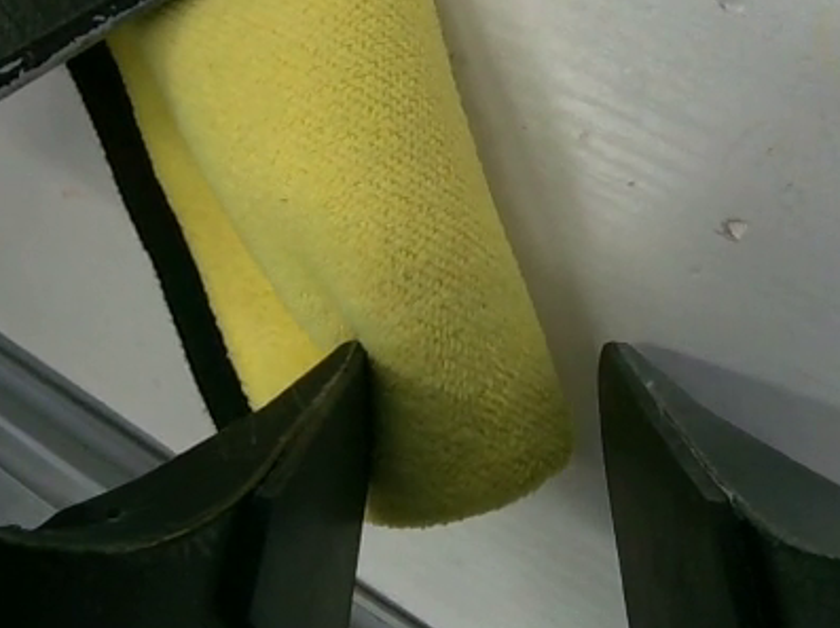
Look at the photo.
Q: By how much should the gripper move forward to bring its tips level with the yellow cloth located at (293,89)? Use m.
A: Close to 0.029 m.
